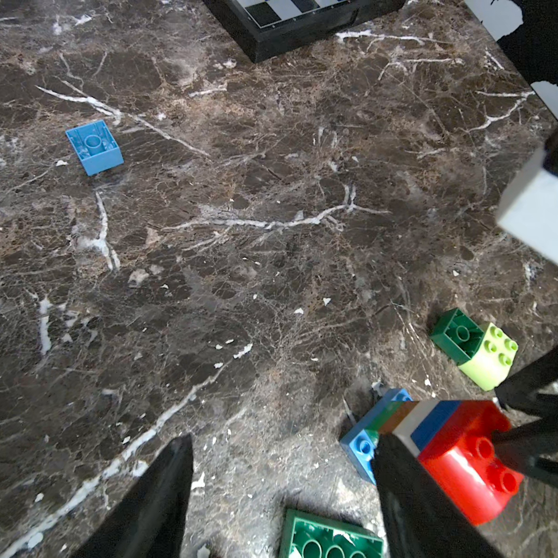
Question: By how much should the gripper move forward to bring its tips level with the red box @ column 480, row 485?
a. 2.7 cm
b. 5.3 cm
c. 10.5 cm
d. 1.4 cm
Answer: a

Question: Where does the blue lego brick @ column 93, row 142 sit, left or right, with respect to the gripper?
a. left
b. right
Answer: a

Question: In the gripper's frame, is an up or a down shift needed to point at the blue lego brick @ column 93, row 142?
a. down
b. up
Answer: b

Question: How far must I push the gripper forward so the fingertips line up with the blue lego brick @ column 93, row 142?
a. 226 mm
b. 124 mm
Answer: a

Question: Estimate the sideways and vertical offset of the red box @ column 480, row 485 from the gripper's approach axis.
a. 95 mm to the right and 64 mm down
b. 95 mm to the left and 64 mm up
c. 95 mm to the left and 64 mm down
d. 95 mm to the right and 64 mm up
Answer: a

